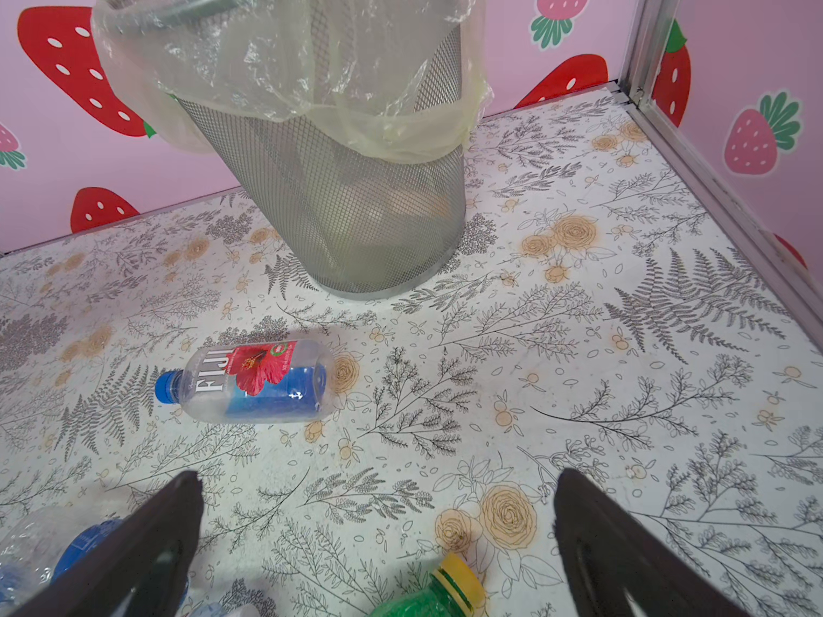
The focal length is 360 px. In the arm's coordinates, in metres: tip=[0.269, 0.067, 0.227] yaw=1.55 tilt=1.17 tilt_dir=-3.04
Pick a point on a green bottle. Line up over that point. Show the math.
Green bottle: pixel (451, 595)
Where the gripper would land: (455, 563)
Error right in the picture ≈ -0.005 m
Error up in the picture ≈ -0.016 m
Picture right, in the arm's axes = (cos(yaw), sin(yaw)) = (cos(1.55), sin(1.55)) = (0.021, 1.000)
Picture up, in the arm's axes = (-sin(yaw), cos(yaw)) = (-1.000, 0.021)
Move = error right × picture right + error up × picture up = -0.005 × (0.021, 1.000) + (-0.016) × (-1.000, 0.021) = (0.016, -0.005) m
New position = tip + move = (0.269, 0.067) + (0.016, -0.005) = (0.285, 0.062) m
Distance to move = √(0.016² + (-0.005)²) = 0.017 m
Lined up before moving (within 0.02 m)? 0.017 < 0.02, so yes
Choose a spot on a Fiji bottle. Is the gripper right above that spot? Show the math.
Fiji bottle: pixel (264, 382)
Where the gripper would land: (455, 563)
Error right in the picture ≈ -0.142 m
Error up in the picture ≈ 0.115 m
Picture right, in the arm's axes = (cos(yaw), sin(yaw)) = (cos(1.55), sin(1.55)) = (0.021, 1.000)
Picture up, in the arm's axes = (-sin(yaw), cos(yaw)) = (-1.000, 0.021)
Move = error right × picture right + error up × picture up = -0.142 × (0.021, 1.000) + 0.115 × (-1.000, 0.021) = (-0.118, -0.140) m
New position = tip + move = (0.269, 0.067) + (-0.118, -0.140) = (0.151, -0.073) m
Distance to move = √((-0.118)² + (-0.140)²) = 0.183 m
Lined up (within 0.02 m)? 0.183 ≥ 0.02, so no
